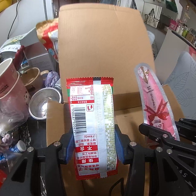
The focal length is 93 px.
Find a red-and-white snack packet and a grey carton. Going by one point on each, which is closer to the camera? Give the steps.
Red-and-white snack packet: at (92, 114), depth ≈ 10.1 cm
Grey carton: at (38, 57), depth ≈ 24.5 cm
Comparison: 10.1 < 24.5
Answer: red-and-white snack packet
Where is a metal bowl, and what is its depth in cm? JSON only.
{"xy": [44, 104], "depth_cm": 24.8}
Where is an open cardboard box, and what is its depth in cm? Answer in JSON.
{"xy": [127, 104], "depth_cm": 23.3}
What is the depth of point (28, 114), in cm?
19.7
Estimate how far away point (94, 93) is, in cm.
10.6
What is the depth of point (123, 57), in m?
0.17
